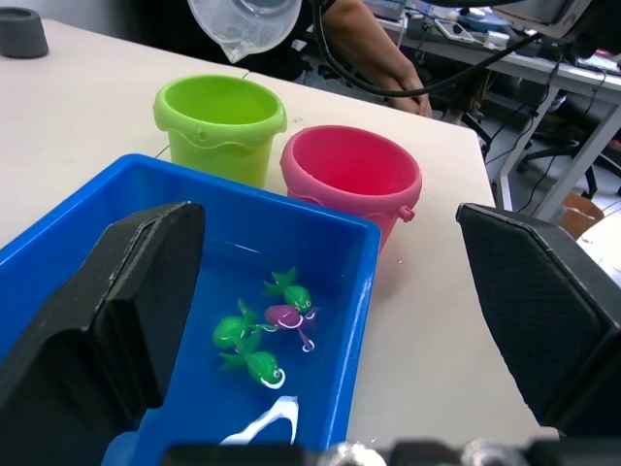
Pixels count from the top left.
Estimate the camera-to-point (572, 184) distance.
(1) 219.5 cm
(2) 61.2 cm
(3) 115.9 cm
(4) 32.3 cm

3

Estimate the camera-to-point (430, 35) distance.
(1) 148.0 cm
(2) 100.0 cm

2

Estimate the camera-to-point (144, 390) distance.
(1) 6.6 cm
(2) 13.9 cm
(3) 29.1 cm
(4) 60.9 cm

1

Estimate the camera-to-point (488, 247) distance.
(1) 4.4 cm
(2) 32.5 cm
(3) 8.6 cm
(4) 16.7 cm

3

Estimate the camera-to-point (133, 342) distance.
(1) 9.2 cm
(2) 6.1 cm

2

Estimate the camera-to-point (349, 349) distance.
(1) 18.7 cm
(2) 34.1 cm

1

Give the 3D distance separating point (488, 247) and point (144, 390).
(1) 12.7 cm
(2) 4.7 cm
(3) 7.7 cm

3

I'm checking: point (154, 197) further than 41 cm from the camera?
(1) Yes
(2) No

2

